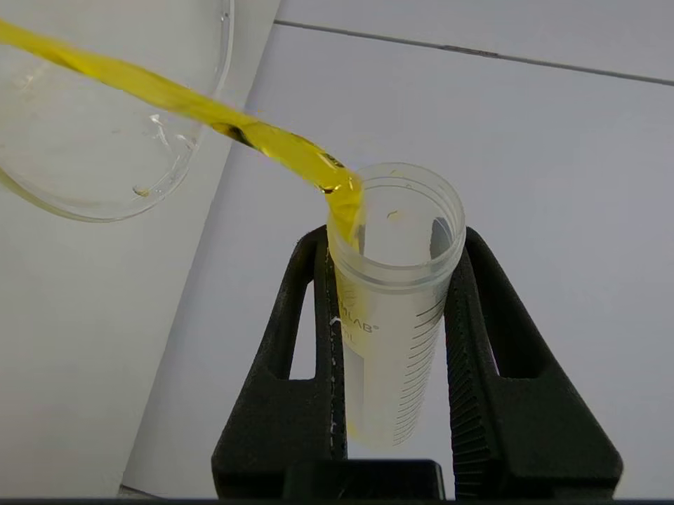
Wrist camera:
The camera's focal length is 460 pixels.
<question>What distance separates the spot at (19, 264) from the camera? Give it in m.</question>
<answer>0.200 m.</answer>
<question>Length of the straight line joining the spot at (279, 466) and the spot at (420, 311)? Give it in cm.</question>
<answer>7.3 cm.</answer>
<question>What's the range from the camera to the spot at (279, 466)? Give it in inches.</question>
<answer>3.5 in.</answer>
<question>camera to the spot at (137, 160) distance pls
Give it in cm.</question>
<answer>26.4 cm.</answer>
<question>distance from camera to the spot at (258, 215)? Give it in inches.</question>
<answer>14.6 in.</answer>
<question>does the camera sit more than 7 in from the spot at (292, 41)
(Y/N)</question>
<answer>Y.</answer>
